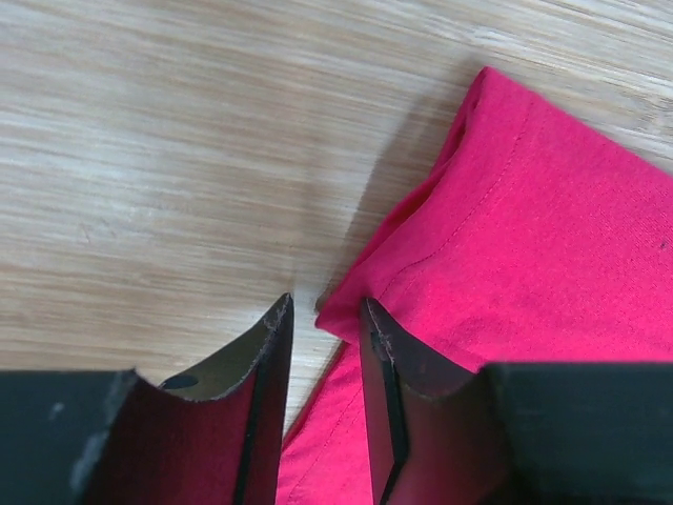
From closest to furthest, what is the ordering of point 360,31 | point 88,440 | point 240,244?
1. point 88,440
2. point 360,31
3. point 240,244

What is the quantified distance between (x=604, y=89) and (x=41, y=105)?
0.563 ft

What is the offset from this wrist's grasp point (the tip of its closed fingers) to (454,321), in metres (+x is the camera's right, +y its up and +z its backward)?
(0.049, -0.008, -0.011)

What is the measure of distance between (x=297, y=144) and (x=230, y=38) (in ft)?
0.112

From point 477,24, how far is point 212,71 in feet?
0.256

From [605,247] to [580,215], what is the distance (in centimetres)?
2.0

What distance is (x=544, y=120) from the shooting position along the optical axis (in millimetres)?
127

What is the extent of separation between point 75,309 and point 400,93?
0.432 feet

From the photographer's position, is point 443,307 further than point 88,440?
Yes

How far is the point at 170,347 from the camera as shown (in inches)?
6.09

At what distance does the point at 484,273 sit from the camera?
0.151m

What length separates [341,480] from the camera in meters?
0.193

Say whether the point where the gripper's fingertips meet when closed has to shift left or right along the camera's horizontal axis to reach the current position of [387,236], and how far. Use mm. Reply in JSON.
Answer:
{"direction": "right", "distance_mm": 20}

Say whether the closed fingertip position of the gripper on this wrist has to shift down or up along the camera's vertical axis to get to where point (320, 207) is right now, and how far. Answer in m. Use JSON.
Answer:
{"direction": "up", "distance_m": 0.034}

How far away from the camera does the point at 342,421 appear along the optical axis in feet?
0.582

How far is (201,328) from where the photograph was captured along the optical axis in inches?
6.02

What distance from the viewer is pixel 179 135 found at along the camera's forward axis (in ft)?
0.404

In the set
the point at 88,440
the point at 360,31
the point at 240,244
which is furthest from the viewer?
the point at 240,244

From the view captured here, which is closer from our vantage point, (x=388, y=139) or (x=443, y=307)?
(x=388, y=139)

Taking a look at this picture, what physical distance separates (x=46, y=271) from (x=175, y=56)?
83 mm

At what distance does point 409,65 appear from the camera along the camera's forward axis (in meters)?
0.123

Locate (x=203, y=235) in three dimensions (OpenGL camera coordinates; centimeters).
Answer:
(-4.5, 0.7, -13.7)

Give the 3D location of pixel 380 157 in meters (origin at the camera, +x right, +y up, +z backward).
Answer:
(0.014, 0.032, -0.134)

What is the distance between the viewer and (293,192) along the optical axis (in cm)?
13.5

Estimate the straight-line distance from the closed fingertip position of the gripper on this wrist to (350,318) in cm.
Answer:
1.0

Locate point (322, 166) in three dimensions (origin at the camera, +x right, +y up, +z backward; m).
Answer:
(-0.005, 0.028, -0.132)

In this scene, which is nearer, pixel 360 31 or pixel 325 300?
pixel 360 31
